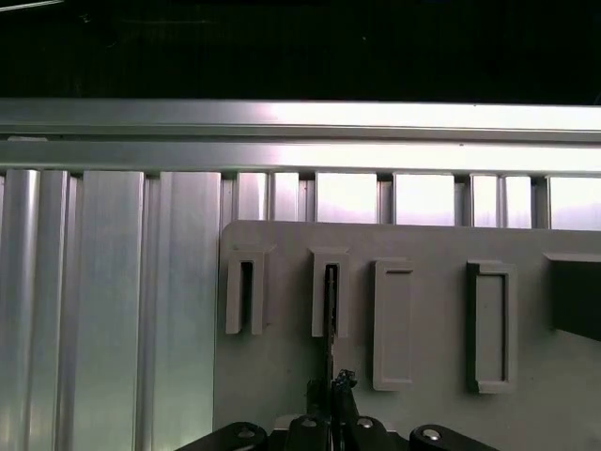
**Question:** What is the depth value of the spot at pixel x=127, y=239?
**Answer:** 0.186 m

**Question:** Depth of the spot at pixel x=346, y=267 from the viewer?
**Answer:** 0.166 m

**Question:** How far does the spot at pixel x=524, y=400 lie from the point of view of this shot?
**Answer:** 0.178 m

